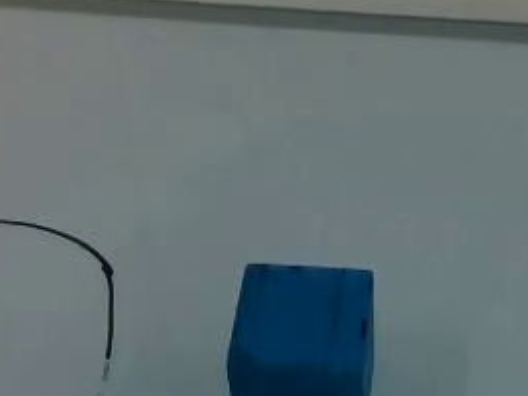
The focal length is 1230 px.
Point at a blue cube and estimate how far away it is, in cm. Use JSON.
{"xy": [299, 364], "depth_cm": 42.8}
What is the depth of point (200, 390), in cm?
48.8
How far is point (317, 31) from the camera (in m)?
0.644
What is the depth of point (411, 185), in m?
0.563
